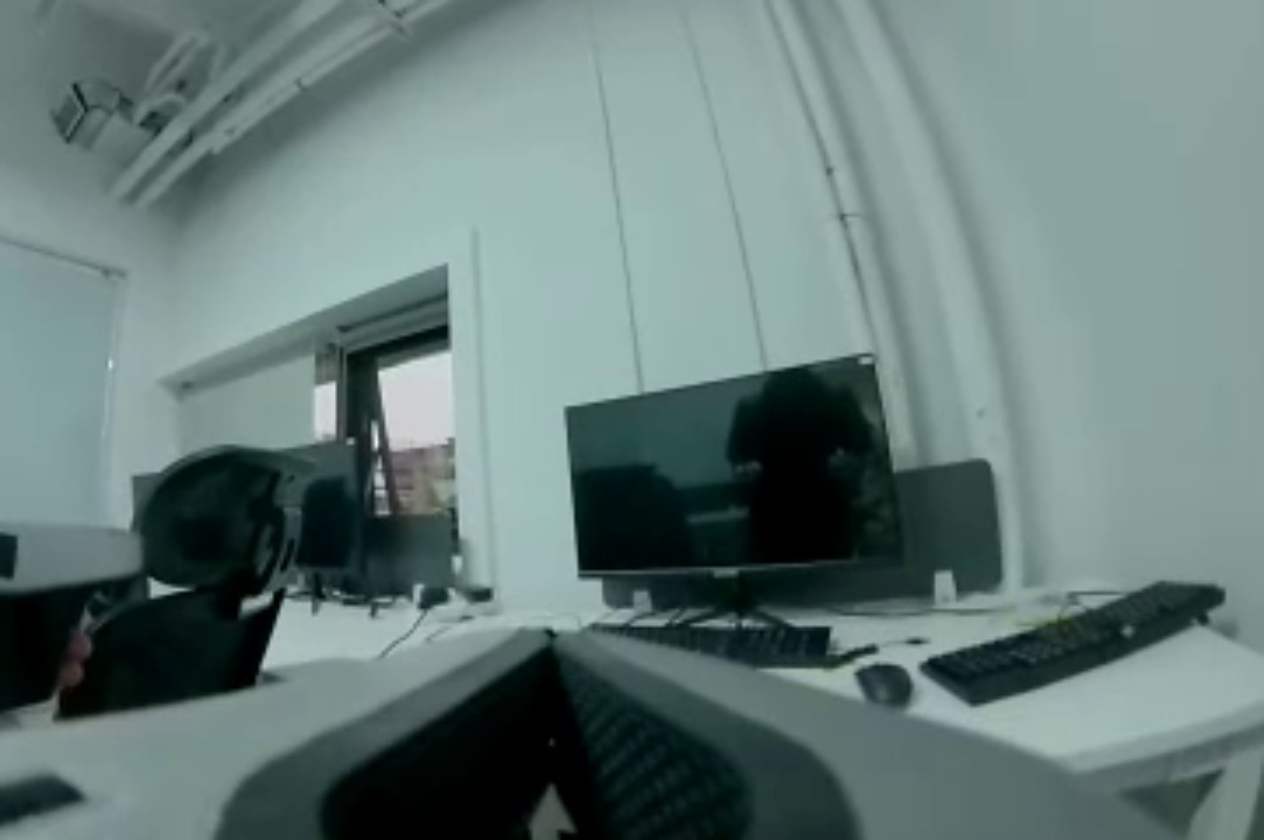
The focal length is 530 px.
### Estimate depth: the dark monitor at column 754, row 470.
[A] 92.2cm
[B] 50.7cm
A

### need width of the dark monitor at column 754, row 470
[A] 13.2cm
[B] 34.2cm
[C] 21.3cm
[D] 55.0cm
B

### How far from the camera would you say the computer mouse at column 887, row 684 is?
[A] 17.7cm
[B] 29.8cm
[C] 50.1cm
C

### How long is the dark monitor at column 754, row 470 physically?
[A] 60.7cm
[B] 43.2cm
A

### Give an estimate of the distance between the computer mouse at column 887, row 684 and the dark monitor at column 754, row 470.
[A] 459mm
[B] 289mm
A

